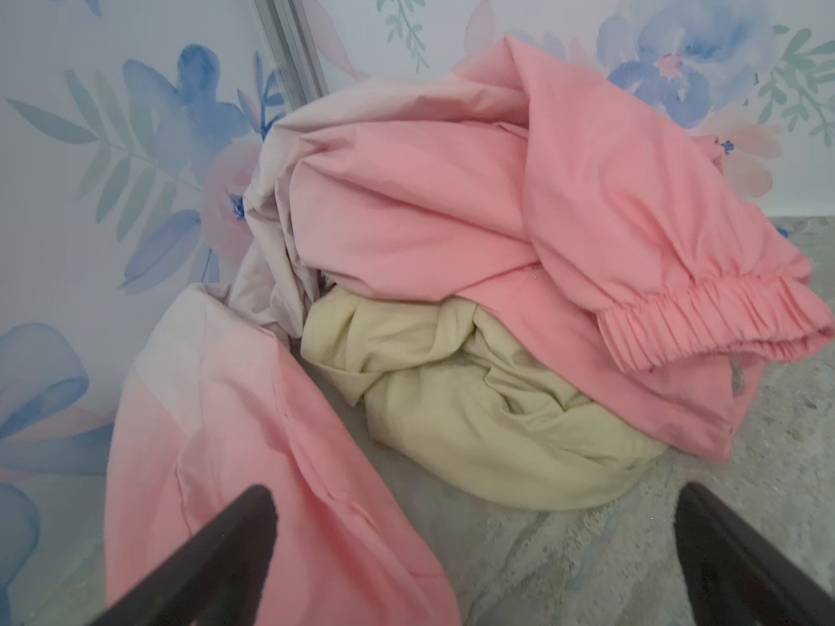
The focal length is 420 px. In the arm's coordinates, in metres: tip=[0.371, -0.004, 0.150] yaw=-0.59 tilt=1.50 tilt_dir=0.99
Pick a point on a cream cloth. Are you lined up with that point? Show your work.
Cream cloth: pixel (502, 421)
Where the gripper would land if it went straight down: below the picture
Offset right in the picture ≈ 0.002 m
Offset up in the picture ≈ 0.098 m
Picture right, in the arm's axes = (cos(yaw), sin(yaw)) = (cos(-0.59), sin(-0.59)) = (0.831, -0.556)
Picture up, in the arm's axes = (-sin(yaw), cos(yaw)) = (0.556, 0.831)
Move = offset right × picture right + offset up × picture up = 0.002 × (0.831, -0.556) + 0.098 × (0.556, 0.831) = (0.056, 0.080) m
New position = tip + move = (0.371, -0.004) + (0.056, 0.080) = (0.427, 0.076) m
Length of the move = √(0.056² + 0.080²) = 0.098 m
Lined up (within 0.02 m)? 0.098 ≥ 0.02, so no
